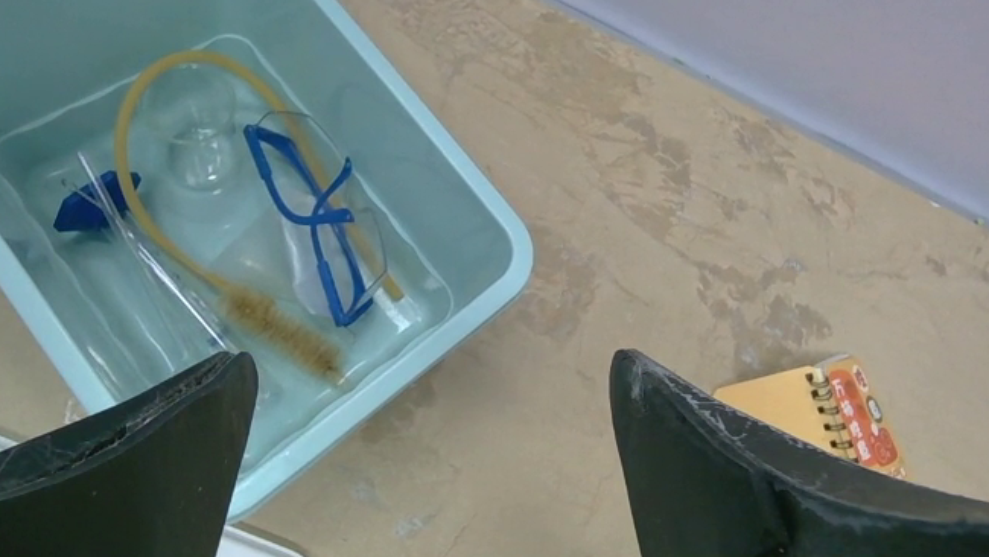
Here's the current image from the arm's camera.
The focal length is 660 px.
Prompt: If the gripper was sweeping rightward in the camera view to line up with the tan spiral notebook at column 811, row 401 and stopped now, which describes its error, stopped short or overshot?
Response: stopped short

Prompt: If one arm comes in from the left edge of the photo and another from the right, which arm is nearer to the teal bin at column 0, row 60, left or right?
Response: left

